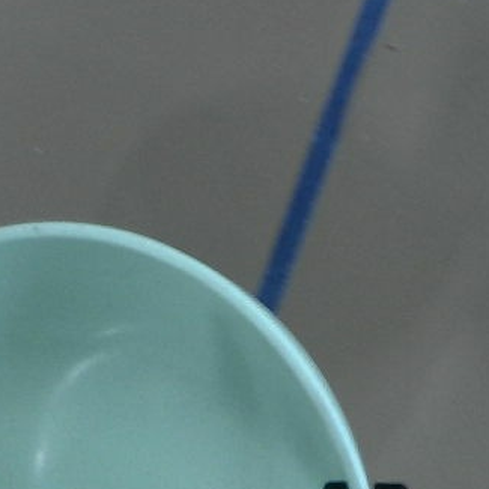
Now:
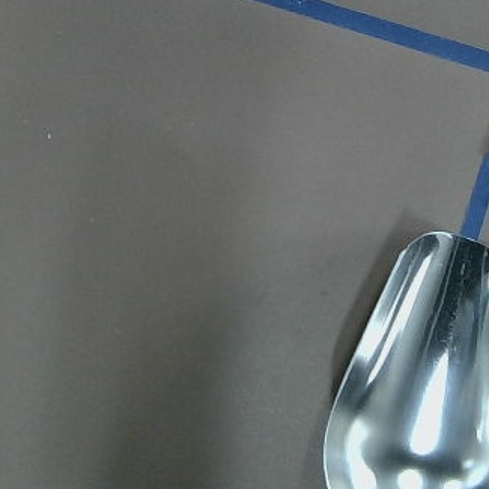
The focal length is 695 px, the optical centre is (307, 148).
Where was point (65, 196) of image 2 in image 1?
out of view
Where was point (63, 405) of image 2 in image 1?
out of view
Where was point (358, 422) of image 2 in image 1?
out of view
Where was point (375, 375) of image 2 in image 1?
out of view
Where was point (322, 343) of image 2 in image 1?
out of view
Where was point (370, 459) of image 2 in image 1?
out of view
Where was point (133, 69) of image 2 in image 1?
out of view
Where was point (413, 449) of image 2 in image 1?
out of view
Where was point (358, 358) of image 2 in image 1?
out of view
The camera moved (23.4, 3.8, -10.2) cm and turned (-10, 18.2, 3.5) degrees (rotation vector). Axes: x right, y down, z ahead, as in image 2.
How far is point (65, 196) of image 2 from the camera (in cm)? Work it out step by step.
In image 1: out of view, so can't triangulate
Depth by eye ≈ 35.4 cm
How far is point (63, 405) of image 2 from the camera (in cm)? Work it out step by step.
In image 1: out of view, so can't triangulate
Depth by eye ≈ 35.7 cm
